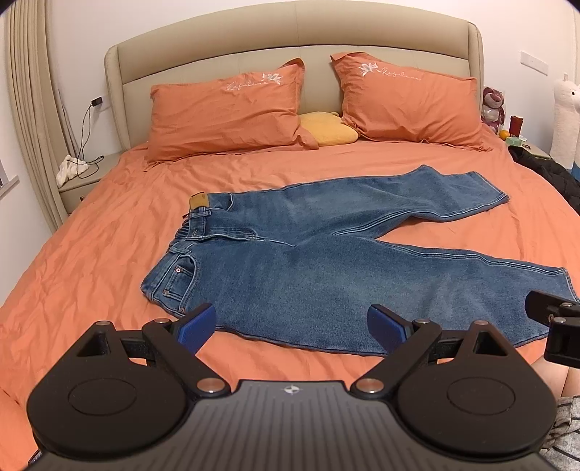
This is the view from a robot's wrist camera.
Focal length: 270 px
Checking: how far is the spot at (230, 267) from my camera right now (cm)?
45.0

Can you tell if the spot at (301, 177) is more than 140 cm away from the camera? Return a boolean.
False

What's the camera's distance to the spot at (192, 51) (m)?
0.902

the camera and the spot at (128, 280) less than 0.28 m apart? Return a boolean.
False

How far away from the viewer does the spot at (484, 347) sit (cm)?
7.4

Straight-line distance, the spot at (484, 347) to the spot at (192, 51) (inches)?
51.5

